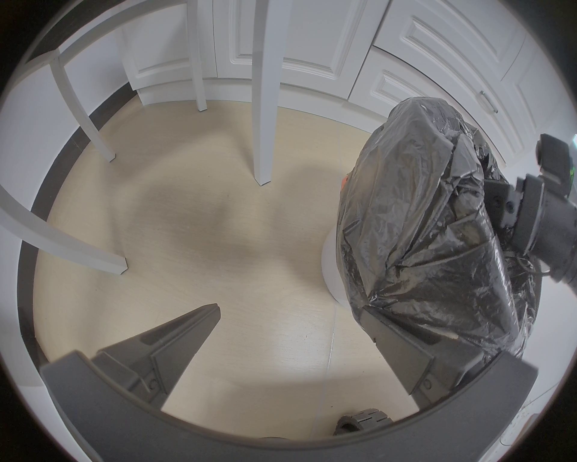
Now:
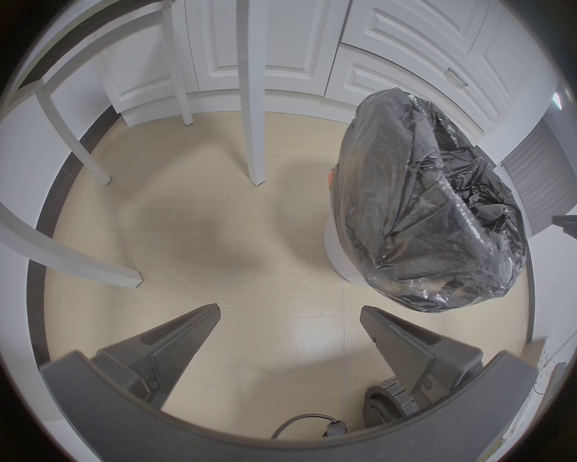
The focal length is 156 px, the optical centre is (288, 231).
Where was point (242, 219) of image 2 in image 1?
[239, 220]
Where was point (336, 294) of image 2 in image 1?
[327, 316]
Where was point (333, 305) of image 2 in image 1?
[321, 328]
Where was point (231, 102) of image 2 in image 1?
[247, 93]
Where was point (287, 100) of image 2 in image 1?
[308, 99]
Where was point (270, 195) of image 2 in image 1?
[272, 197]
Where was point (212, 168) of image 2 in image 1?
[216, 160]
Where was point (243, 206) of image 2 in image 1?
[242, 206]
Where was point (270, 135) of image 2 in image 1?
[284, 133]
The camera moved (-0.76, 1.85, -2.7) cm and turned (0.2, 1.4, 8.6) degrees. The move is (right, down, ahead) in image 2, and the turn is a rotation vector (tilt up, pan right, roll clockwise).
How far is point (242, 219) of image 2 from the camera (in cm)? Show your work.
In image 1: (239, 220)
Lens distortion: small
Without the rotation = (239, 220) rotated by (-0.2, -1.4, -8.6) degrees = (234, 228)
Shift in y = 228 − 219 = 9 px, too small to triangulate
Depth by eye ≈ 29.5 cm
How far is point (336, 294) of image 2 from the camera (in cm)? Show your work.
In image 1: (327, 316)
Lens distortion: too large to triangulate
Depth by eye ≈ 26.4 cm
